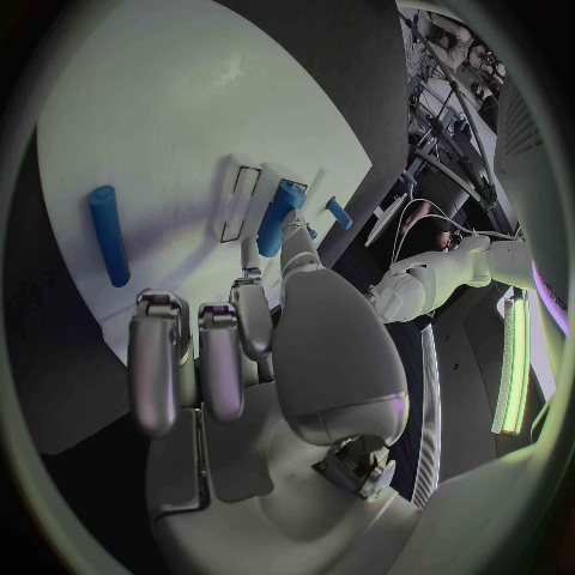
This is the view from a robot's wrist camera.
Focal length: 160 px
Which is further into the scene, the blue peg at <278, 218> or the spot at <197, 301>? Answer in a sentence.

Of the two, the blue peg at <278, 218> and the spot at <197, 301>, the farther is the spot at <197, 301>.

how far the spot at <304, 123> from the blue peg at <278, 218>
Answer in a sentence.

Going straight from the spot at <304, 123> to the blue peg at <278, 218> covers 7.0cm.

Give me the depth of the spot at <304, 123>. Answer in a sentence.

The spot at <304, 123> lies at roughly 10.6cm from the camera.

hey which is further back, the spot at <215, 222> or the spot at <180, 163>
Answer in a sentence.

Between the spot at <215, 222> and the spot at <180, 163>, the more distant from the lens is the spot at <215, 222>.

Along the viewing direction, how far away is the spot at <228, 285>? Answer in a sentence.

Along the camera's viewing axis, the spot at <228, 285> is 20.9cm out.

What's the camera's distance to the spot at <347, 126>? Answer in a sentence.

The spot at <347, 126> is at a depth of 13.7cm.

